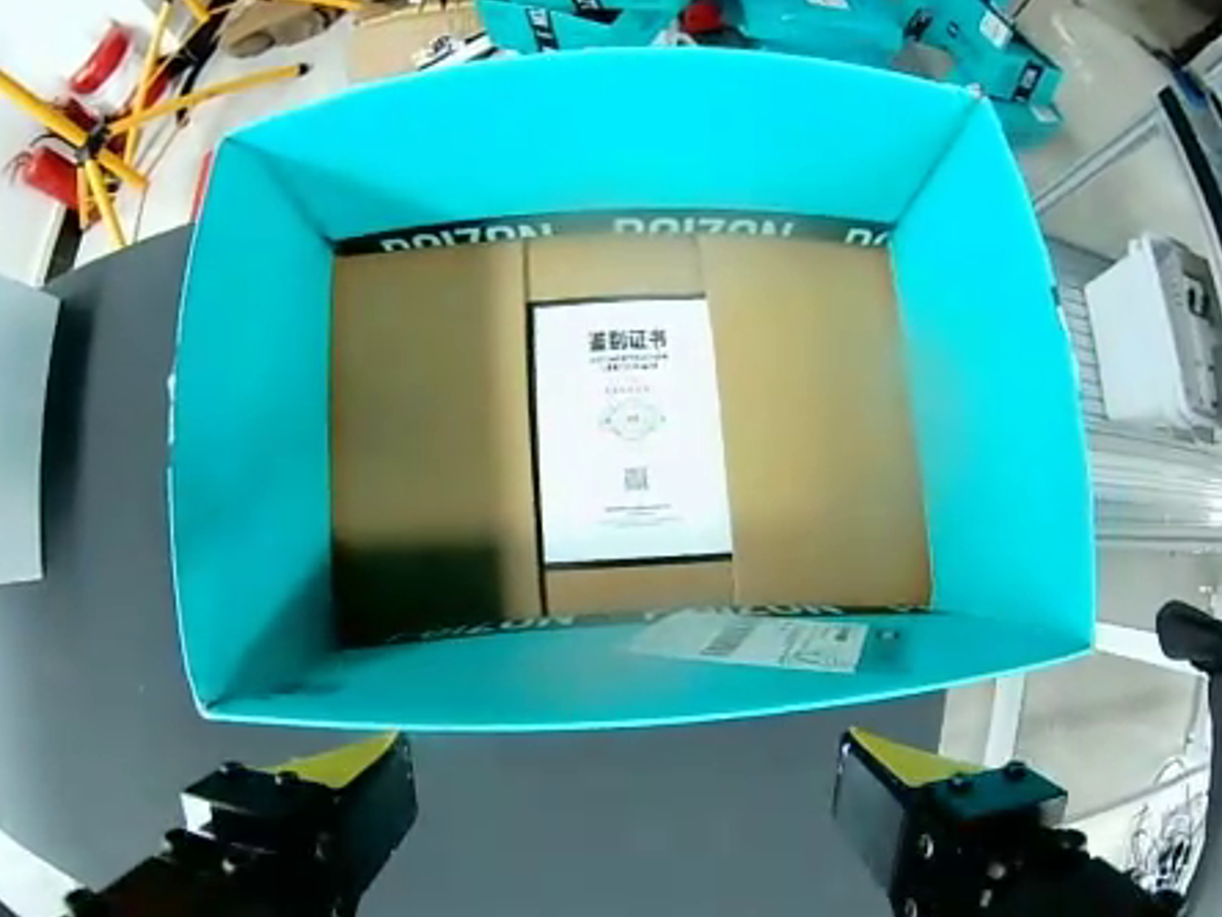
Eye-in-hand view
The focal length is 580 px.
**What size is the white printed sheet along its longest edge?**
0.167 m

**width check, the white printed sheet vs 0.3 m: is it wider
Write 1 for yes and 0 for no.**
0

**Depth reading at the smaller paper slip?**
0.274 m

